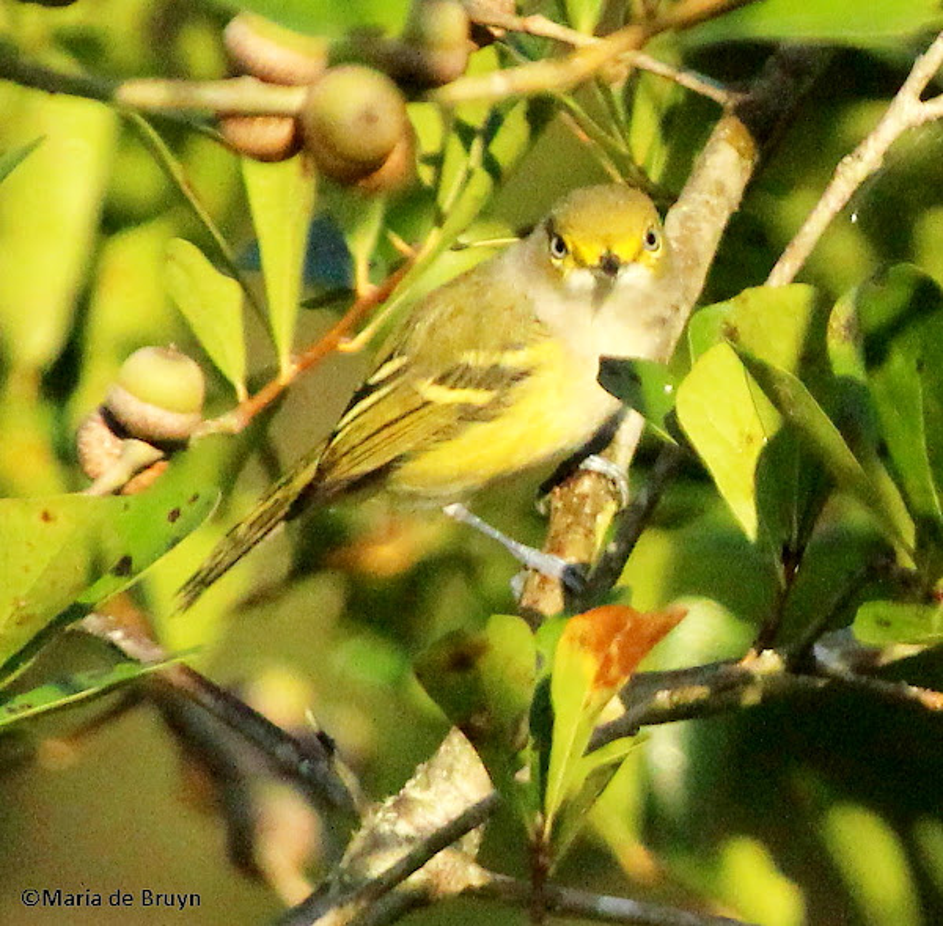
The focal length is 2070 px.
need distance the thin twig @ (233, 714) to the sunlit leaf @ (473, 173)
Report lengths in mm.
117 mm
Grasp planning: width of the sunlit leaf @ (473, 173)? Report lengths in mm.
13 mm
